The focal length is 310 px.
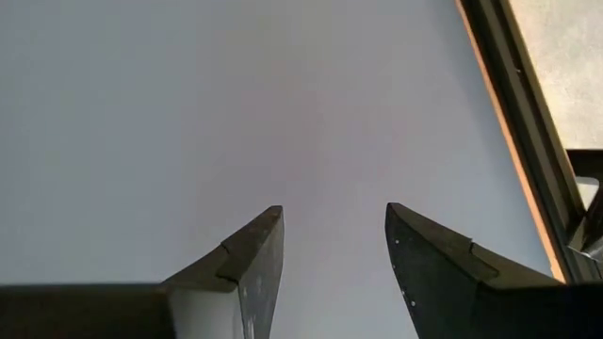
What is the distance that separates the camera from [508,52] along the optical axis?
226mm

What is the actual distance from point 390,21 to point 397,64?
3.4cm

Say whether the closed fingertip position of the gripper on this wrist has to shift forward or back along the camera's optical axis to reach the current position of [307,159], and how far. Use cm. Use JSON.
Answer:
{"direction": "forward", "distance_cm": 13.1}

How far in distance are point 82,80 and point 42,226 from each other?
0.400ft

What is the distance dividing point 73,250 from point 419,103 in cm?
30.1

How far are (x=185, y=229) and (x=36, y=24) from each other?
0.653 ft

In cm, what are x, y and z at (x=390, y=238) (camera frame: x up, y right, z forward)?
(-2.2, 2.9, 10.1)

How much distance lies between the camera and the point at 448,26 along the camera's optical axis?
9.31 inches

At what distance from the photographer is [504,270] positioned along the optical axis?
62 millimetres

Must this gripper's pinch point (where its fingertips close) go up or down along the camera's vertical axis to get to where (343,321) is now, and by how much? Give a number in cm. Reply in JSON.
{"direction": "down", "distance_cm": 10.3}

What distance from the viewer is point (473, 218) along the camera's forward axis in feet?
0.791

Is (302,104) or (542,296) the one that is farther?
(302,104)

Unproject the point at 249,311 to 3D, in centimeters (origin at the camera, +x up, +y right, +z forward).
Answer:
(-3.1, -1.2, 6.6)

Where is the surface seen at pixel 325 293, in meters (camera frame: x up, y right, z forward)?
(-0.098, 0.019, 0.244)

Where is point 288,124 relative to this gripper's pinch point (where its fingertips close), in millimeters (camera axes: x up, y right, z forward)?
(55, -21, 131)

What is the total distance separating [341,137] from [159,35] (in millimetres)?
164

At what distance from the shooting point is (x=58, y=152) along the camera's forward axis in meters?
0.242

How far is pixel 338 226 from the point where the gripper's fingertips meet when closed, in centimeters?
13.7

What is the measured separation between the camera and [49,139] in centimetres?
24.1

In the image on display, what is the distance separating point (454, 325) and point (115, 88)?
0.885 ft

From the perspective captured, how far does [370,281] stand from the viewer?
0.243m

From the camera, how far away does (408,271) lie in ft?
0.283

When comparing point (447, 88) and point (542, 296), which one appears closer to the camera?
point (542, 296)

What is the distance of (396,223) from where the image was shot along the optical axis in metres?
0.095
